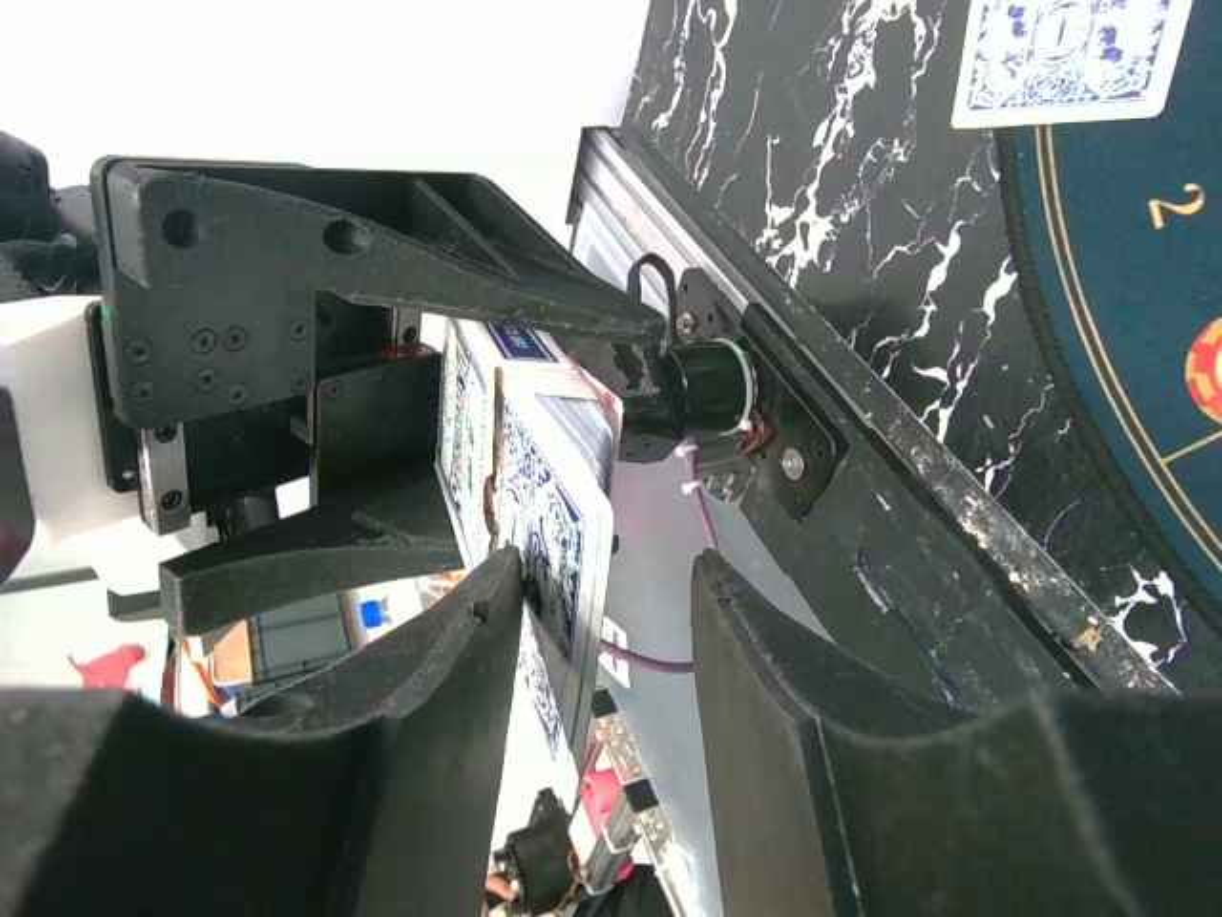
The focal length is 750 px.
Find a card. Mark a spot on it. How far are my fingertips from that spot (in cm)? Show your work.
Where the fingertips would meet: at (604, 566), depth ≈ 14.9 cm
Card: at (1045, 62), depth ≈ 28.9 cm
Ahead = object depth − fingertip depth = 28.9 − 14.9 = 14.0 cm
Right of the fingertips ≈ 17.1 cm
Down from the fingertips ≈ -17.7 cm
Total distance = √(ahead² + right² + down²) = √(14.0² + 17.1² + (-17.7)²) = 28.3 cm
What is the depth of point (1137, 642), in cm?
29.5
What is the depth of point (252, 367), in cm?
18.8
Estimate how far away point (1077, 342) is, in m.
0.296
